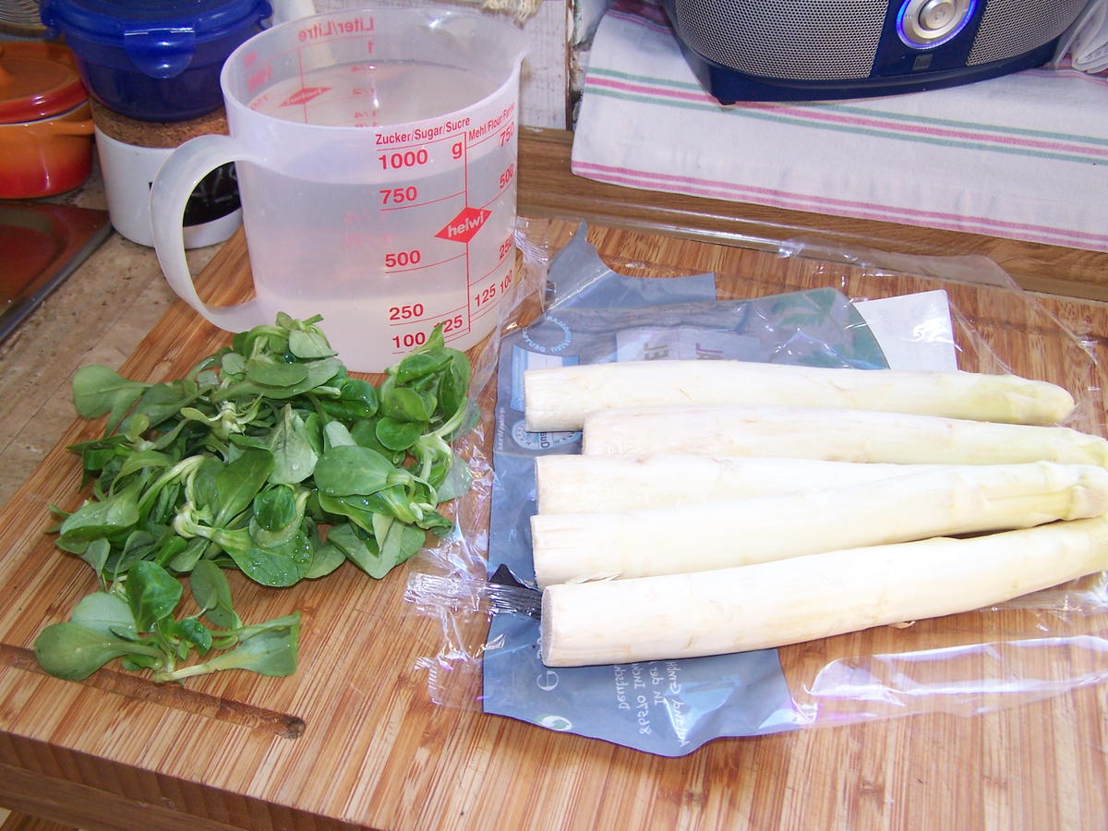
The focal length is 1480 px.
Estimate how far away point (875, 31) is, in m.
0.667
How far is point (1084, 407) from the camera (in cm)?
62.9
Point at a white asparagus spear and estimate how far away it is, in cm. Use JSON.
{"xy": [785, 391], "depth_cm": 60.2}
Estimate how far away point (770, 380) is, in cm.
60.3
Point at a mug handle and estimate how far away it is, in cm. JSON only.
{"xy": [174, 233], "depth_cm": 57.1}
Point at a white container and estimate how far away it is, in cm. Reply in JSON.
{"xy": [365, 177], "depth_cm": 57.8}
